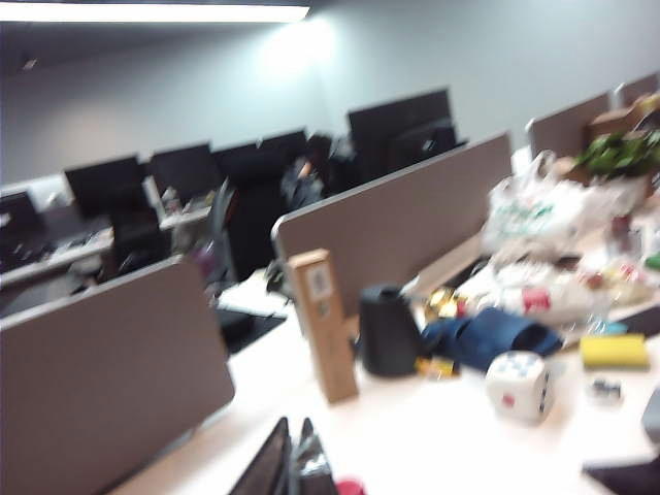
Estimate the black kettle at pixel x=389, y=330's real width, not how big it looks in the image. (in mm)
121 mm, roughly.

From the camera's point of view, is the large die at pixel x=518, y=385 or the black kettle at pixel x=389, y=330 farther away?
I'd go with the black kettle.

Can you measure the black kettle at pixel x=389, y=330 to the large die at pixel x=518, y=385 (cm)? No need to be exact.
27 cm

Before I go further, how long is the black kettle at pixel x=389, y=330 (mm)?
Maybe 185 mm.

